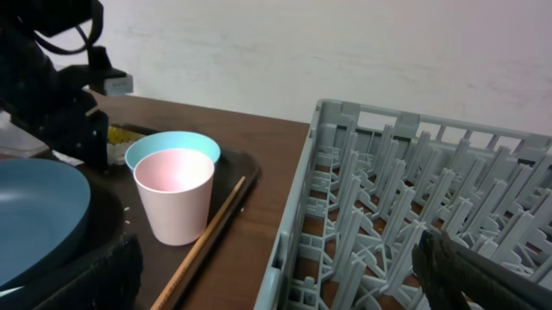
1. Someone wants to drag the large dark blue plate @ (45,189) to the cup. Do they drag it right or left in the picture? Answer in JSON.
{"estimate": "right"}
2. Is a finger opening of 2.9 cm wide enough for the cup? Answer in JSON.
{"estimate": false}
